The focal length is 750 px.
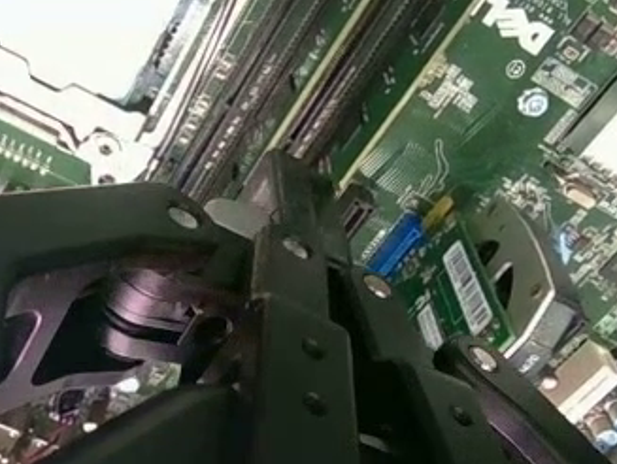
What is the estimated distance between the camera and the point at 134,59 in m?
0.196

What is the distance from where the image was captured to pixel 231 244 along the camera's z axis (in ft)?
0.412

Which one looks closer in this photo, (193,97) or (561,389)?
(193,97)

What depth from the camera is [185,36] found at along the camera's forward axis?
19.6 cm

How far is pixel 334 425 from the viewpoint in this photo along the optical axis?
83mm

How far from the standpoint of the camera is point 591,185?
0.749 ft

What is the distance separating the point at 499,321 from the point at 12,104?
0.460ft

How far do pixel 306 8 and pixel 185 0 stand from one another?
0.103ft

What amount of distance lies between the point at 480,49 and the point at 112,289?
13.6cm

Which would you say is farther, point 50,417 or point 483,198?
point 50,417

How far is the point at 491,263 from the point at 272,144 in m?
0.067

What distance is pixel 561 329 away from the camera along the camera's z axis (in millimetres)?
172

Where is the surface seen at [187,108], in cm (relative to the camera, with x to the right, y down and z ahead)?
(-3.4, -3.5, 20.9)

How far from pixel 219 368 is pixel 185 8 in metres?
0.120

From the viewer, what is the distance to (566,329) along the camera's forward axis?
17.2cm

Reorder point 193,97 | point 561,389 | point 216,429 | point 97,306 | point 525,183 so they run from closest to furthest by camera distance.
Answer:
point 216,429, point 97,306, point 193,97, point 525,183, point 561,389

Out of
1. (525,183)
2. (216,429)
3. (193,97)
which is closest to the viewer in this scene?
(216,429)

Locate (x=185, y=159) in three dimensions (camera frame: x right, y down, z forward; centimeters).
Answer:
(-3.6, -2.1, 21.8)

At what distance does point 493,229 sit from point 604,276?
0.225 ft

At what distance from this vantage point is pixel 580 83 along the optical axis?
21.3 cm

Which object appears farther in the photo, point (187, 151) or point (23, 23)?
point (187, 151)

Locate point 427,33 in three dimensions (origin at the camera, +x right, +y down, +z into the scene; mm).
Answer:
(28, -47, 181)

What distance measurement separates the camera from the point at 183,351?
0.113 meters
